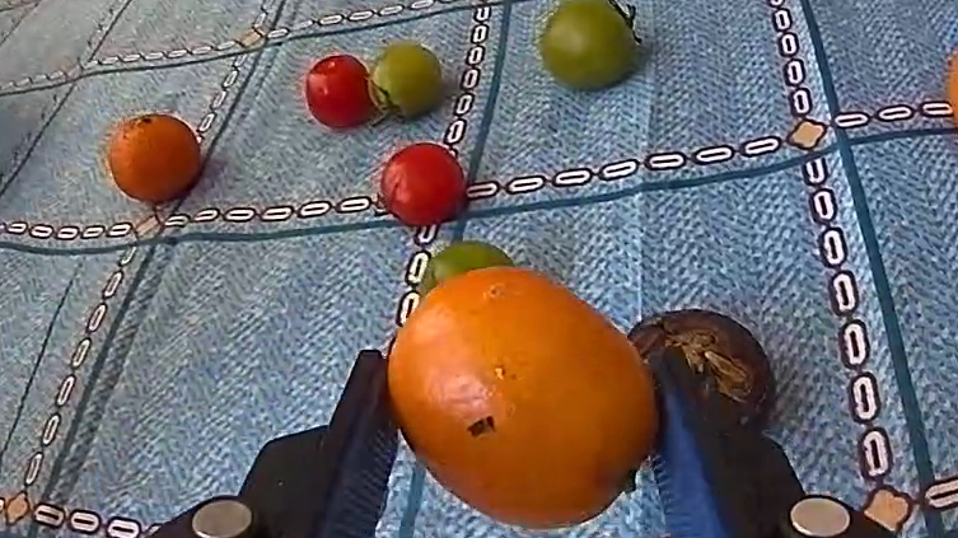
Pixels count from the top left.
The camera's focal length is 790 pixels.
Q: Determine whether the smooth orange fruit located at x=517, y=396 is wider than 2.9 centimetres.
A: Yes.
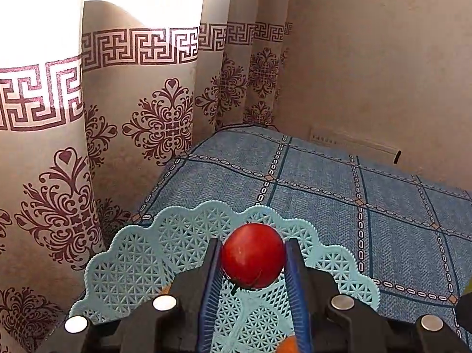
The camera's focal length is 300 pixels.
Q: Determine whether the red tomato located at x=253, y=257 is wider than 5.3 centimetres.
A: No.
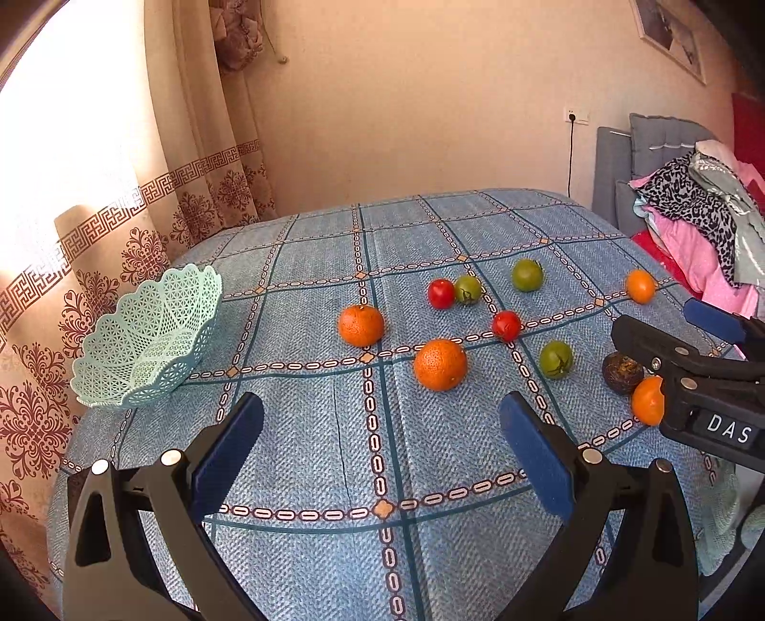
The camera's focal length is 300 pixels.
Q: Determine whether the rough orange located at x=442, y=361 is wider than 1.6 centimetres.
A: Yes.
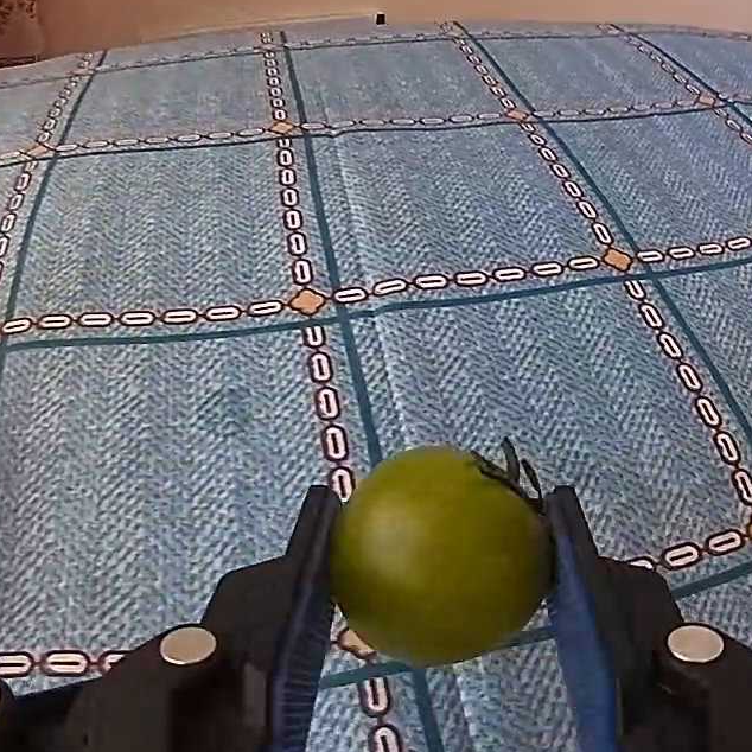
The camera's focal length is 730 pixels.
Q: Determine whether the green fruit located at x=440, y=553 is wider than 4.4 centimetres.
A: No.
